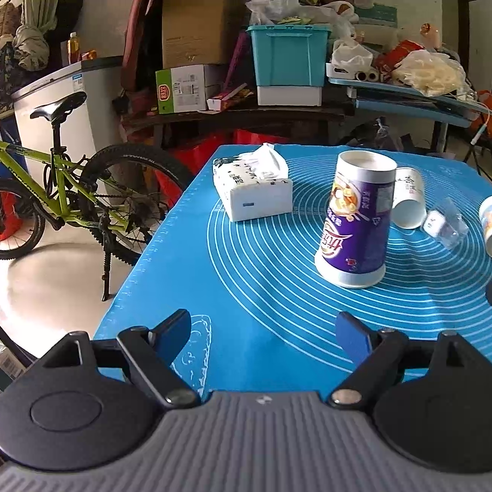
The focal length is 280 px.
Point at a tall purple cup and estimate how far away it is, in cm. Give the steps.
Pixel: (355, 223)
Endpoints: (325, 215), (390, 223)
Size in pixels = sqrt((390 - 325)**2 + (223 - 215)**2) = 65 px
Real size ~ 6.5 cm
Depth = focal length * real size / size in pixels = 280 * 6.5 / 65 = 28.0 cm
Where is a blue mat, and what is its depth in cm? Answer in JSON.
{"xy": [265, 288], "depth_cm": 29.6}
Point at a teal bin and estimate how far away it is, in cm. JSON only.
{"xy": [287, 57], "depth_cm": 96.7}
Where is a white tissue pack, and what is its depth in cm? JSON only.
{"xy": [253, 187], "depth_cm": 37.6}
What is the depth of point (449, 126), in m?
1.240
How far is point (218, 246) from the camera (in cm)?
35.6
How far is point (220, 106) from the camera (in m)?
1.087
